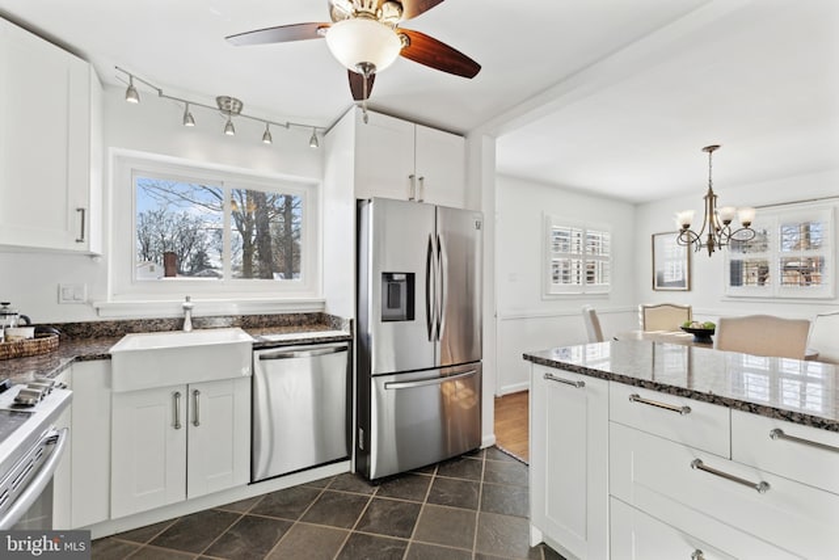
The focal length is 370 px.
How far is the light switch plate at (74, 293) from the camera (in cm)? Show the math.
Edge pixels: (57, 293), (88, 293)
True size ≈ 18.3 cm
Apparent size = 88 − 57 = 31 px
Depth = focal length × true size ÷ apparent size = 370 × 18.3 ÷ 31 = 218.4 cm
